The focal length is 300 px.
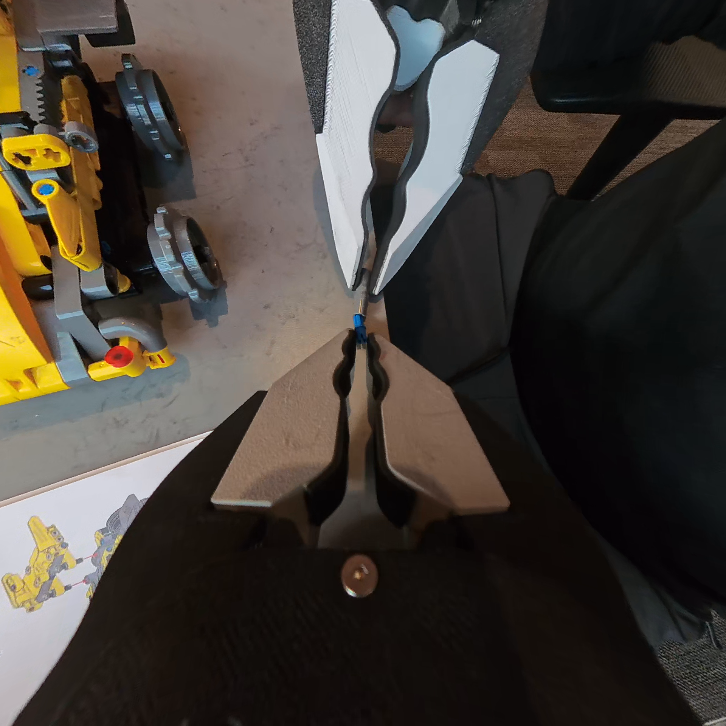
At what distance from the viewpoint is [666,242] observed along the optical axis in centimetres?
17.4

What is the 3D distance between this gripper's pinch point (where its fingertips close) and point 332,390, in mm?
62

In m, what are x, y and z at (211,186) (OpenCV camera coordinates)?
(-0.082, -0.095, 0.165)

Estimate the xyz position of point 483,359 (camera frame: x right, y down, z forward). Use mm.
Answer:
(109, -3, 274)

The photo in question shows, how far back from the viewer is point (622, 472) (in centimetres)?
19.8

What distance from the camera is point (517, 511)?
0.06 m

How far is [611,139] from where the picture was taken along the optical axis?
373 millimetres

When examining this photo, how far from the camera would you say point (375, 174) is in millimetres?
127

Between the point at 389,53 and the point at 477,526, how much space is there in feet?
0.51

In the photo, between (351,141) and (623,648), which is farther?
(351,141)

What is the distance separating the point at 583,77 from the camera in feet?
0.92

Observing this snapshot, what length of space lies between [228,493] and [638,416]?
0.23 metres

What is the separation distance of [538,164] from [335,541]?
1.41 metres

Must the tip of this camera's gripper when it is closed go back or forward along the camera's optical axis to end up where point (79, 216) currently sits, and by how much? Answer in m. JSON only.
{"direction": "back", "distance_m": 0.049}

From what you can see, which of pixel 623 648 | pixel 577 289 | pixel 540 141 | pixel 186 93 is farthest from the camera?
pixel 540 141

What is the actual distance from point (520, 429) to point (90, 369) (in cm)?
28.0

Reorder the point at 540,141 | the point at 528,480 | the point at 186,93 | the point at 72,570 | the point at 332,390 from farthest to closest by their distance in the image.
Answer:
the point at 540,141 → the point at 186,93 → the point at 72,570 → the point at 332,390 → the point at 528,480

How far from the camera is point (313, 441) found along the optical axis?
7.9 centimetres

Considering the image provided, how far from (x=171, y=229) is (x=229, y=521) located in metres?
0.11

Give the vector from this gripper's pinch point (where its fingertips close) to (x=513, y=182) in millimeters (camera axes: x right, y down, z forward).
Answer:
(150, -164, 151)

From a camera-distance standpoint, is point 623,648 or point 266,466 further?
point 266,466

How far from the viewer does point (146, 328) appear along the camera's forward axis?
11.6 cm

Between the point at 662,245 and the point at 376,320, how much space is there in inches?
6.77

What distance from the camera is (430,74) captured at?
116mm

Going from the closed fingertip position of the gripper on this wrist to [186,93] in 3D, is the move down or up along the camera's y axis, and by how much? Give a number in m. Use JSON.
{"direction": "up", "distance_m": 0.141}

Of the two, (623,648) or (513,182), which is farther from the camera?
(513,182)

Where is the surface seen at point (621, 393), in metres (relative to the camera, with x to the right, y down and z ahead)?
(0.160, 0.019, 0.189)
